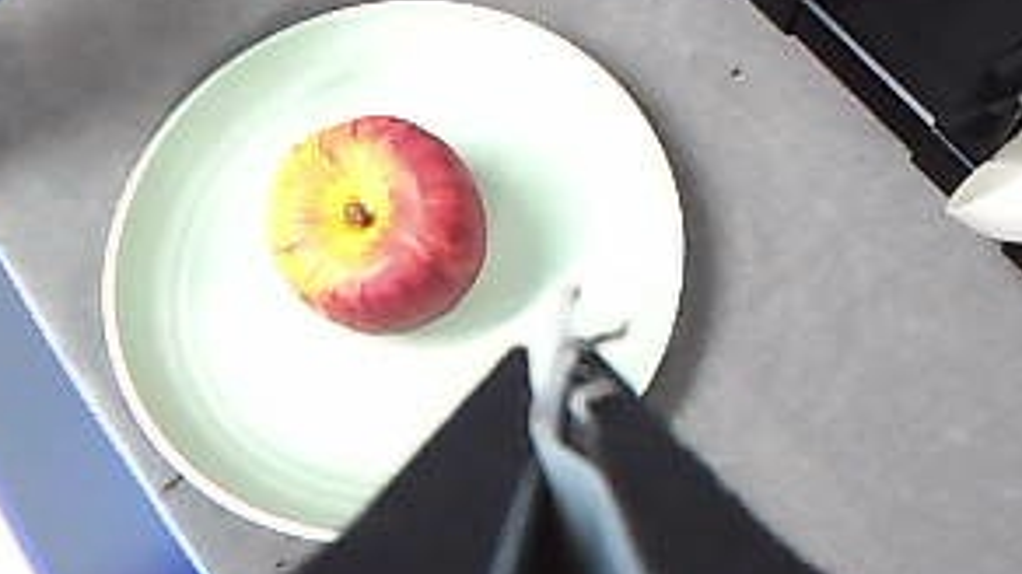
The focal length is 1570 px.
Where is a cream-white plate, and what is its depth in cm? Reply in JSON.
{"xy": [292, 411], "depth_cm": 53.4}
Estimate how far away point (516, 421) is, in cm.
11.2
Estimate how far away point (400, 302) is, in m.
0.50
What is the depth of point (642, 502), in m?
0.10
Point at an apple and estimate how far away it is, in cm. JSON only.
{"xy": [376, 229], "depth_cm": 50.0}
